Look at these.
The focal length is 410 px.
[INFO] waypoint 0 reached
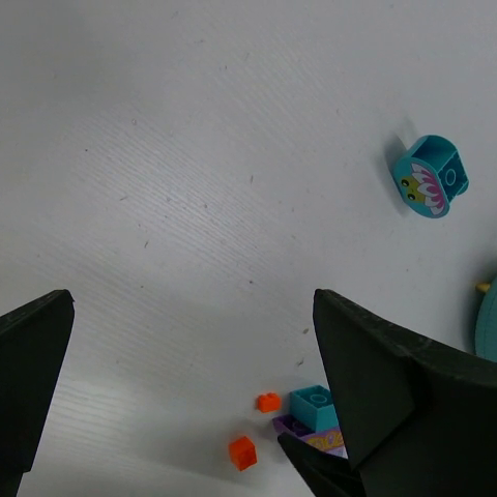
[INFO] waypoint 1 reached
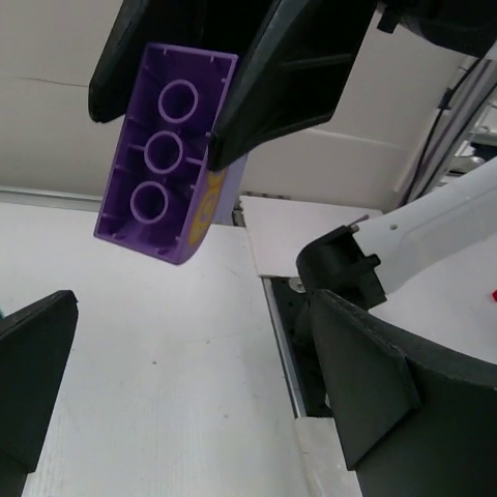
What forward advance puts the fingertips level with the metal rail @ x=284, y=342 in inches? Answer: 5.6 inches.
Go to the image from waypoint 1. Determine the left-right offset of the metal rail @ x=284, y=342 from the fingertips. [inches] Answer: 3.9 inches to the right.
